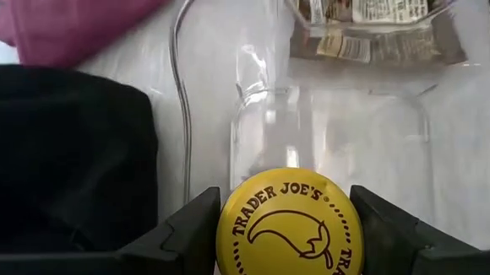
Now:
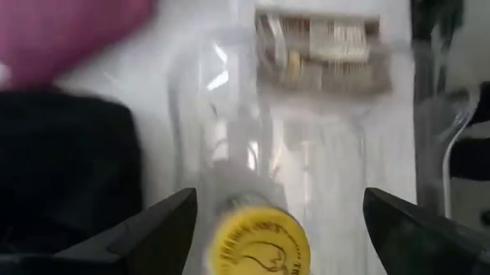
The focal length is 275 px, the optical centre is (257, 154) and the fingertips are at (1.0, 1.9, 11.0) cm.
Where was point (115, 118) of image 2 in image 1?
[128, 100]
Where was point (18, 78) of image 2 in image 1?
[26, 61]
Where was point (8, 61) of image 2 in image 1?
[16, 43]
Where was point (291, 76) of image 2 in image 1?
[331, 47]
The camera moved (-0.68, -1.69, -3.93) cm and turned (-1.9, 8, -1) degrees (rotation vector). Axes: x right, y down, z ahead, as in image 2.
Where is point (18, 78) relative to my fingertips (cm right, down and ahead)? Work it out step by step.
Match in image 1: (26, 61)
Lens distortion: small
With the camera's turn undone = (26, 61) rotated by (1.9, -8, 1) degrees = (-51, 31)
Parallax in x = -51 − 18 = -69 px
Pixels from centre = -51 − 257 = -308 px
Depth = (focal length × move right − pixels from centre × move ahead) / parallax = (275 × (-0.68) − (-308) × (-3.93)) / (-69) = (-187 − 1210.44) / (-69) = -1397.44 / (-69) = 20.3 cm
Right of the camera ≈ -18.0 cm
Down from the camera ≈ -5.7 cm
Offset = (right, down, depth) − fingertips = (-18.0, -5.7, 20.3) − (1.0, 1.9, 11.0) = (-19.0, -7.6, 9.3) cm
If I closed now, would that point be between the fingertips? no
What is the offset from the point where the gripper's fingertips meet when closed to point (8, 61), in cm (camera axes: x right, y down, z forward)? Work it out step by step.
Match in image 1: (16, 43)
Lens distortion: small
With the camera's turn undone = (16, 43) rotated by (1.9, -8, 1) degrees = (-64, 9)
Parallax in x = -64 − 8 = -72 px
Pixels from centre = -64 − 257 = -321 px
Depth = (focal length × move right − pixels from centre × move ahead) / parallax = (275 × (-0.68) − (-321) × (-3.93)) / (-72) = (-187 − 1261.53) / (-72) = -1448.53 / (-72) = 20.1 cm
Right of the camera ≈ -18.5 cm
Down from the camera ≈ -6.9 cm
Offset = (right, down, depth) − fingertips = (-18.5, -6.9, 20.1) − (1.0, 1.9, 11.0) = (-19.5, -8.8, 9.1) cm
If I closed now, would that point be between the fingertips? no
